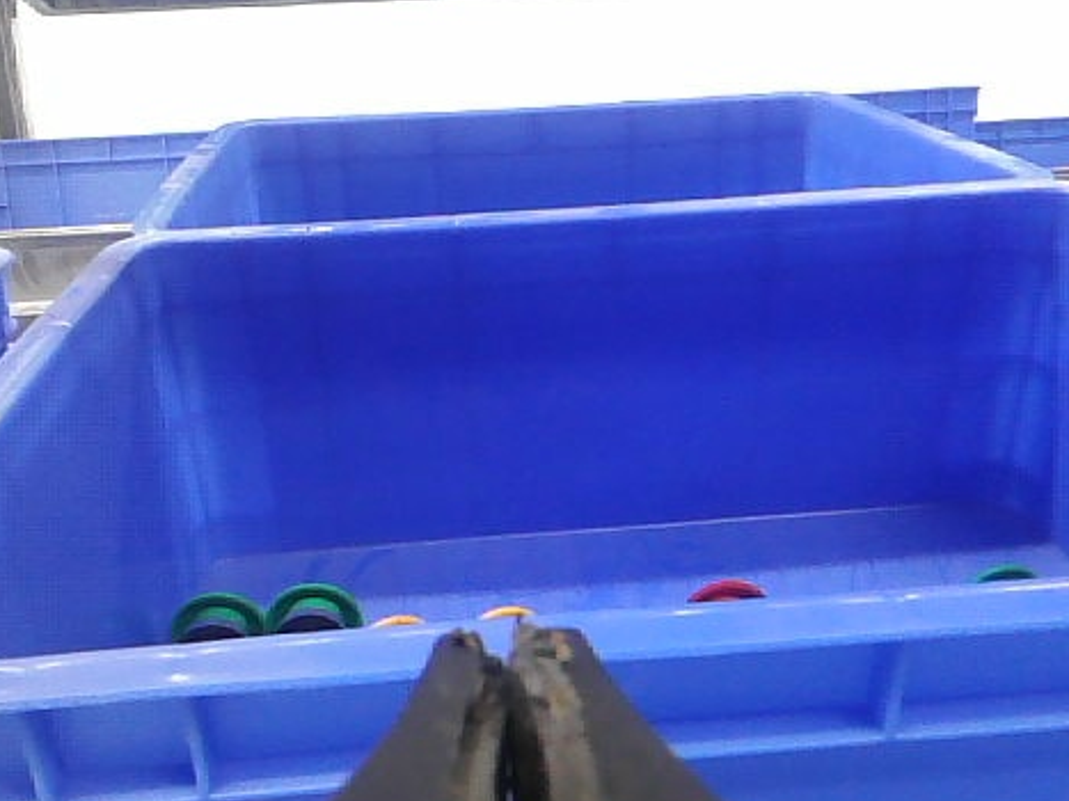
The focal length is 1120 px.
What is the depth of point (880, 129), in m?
0.680
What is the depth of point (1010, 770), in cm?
23.3
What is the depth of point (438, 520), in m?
0.545
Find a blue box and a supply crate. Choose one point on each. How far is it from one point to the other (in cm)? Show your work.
Blue box: pixel (351, 168), depth ≈ 79.4 cm
Supply crate: pixel (854, 403), depth ≈ 53.6 cm
Difference across the image ≈ 32.7 cm
Depth difference = 79.4 - 53.6 = 25.8 cm
Straight-line distance = √(difference across the image² + depth difference²) = √(32.7² + 25.8²) = 41.7 cm
